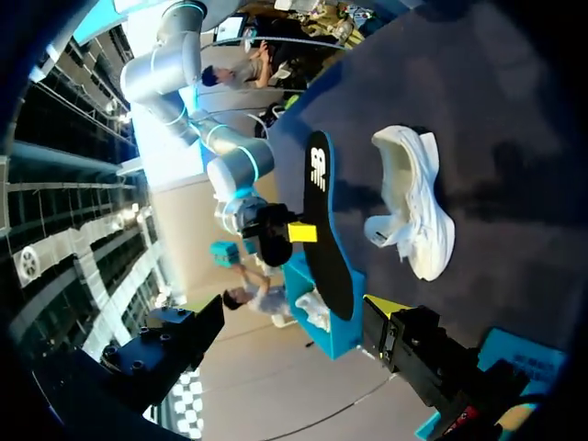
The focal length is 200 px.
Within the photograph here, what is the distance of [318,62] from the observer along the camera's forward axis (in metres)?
1.464

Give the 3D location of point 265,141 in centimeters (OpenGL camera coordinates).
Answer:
(-7.1, 21.2, -46.2)

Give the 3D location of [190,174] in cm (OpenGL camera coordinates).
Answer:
(-109.8, 54.7, -184.1)

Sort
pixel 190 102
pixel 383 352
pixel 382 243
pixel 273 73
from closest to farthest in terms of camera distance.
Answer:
1. pixel 383 352
2. pixel 382 243
3. pixel 190 102
4. pixel 273 73

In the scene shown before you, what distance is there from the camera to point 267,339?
2.148 m

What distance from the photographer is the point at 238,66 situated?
1.432m

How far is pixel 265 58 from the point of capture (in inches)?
52.81

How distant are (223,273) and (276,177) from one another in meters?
2.038

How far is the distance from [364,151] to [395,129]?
0.648ft

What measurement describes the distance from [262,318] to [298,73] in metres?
3.044

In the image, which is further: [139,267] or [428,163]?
[139,267]

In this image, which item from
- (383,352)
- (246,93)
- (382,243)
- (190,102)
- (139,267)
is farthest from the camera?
(139,267)

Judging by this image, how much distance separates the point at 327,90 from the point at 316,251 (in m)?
0.514

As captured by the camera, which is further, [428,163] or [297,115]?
[297,115]

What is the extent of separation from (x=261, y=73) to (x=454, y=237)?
2.003 metres

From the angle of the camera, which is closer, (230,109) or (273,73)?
(273,73)

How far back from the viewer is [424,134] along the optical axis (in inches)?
10.27

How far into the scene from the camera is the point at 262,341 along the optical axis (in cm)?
212.2

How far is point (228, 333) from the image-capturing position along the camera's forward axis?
87.56 inches

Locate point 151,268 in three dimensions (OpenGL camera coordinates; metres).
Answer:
(-4.868, -1.507, -5.279)

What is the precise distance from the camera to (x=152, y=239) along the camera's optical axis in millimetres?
5255

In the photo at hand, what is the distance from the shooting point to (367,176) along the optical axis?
18.03 inches

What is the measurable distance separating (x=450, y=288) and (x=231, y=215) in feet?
1.627
